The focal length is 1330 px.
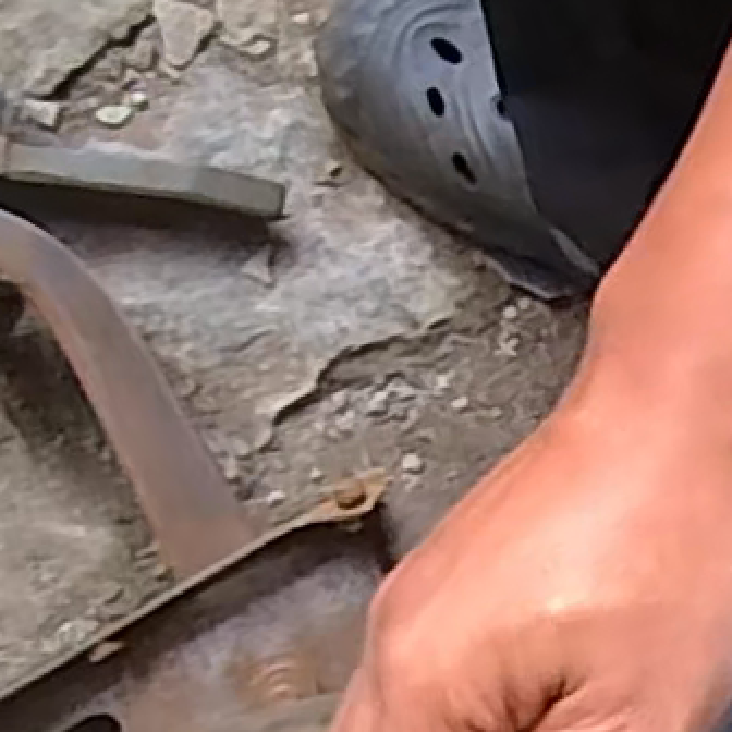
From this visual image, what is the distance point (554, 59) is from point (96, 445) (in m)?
0.271

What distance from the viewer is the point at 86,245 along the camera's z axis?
1.948 ft

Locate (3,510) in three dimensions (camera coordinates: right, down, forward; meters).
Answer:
(-0.163, 0.065, 0.591)

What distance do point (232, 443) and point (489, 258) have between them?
0.144 metres

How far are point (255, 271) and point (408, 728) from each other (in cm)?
35.3

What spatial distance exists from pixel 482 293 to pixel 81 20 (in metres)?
0.228

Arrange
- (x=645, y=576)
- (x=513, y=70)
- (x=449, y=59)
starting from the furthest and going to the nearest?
(x=449, y=59) → (x=513, y=70) → (x=645, y=576)

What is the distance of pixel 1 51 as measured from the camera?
2.029ft

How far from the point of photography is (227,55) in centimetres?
62.3

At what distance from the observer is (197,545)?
54.3 centimetres

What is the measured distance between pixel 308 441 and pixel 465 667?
0.339 m

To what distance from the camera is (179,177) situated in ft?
1.874

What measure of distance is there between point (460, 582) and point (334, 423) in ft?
1.081

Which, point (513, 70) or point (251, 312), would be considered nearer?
point (513, 70)

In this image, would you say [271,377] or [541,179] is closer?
[541,179]

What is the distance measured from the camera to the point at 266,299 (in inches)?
23.31

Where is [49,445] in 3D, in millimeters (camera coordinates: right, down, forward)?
(-144, 36, 598)

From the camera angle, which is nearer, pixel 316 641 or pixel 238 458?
pixel 316 641

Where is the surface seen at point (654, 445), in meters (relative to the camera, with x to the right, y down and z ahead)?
(0.057, 0.016, 0.266)

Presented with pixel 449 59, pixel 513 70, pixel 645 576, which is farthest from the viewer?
pixel 449 59

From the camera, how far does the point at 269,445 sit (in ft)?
1.947

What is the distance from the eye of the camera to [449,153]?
1.845 feet

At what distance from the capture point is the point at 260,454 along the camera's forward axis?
59.3cm
